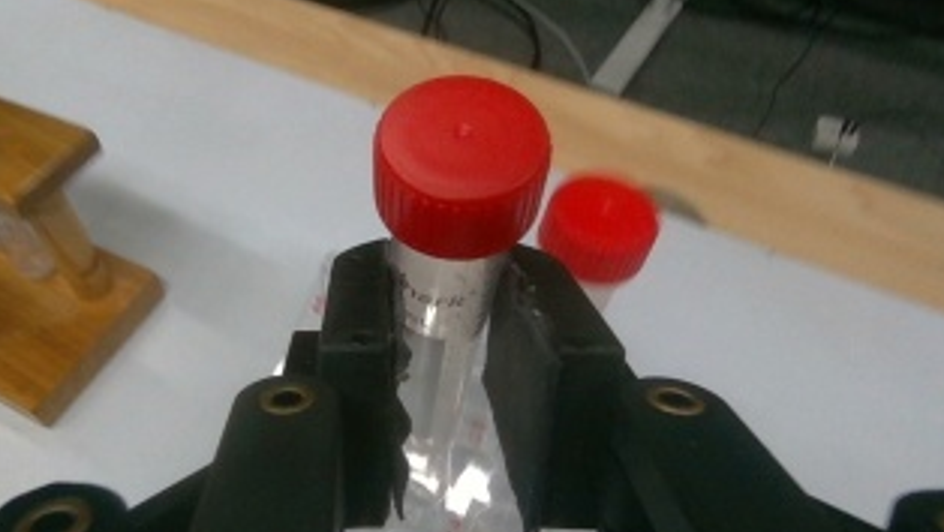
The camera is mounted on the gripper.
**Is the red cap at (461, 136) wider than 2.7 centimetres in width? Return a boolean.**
False

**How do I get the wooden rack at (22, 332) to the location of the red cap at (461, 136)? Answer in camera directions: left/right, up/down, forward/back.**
13.9 centimetres to the right / 3.7 centimetres up / 17.6 centimetres back.

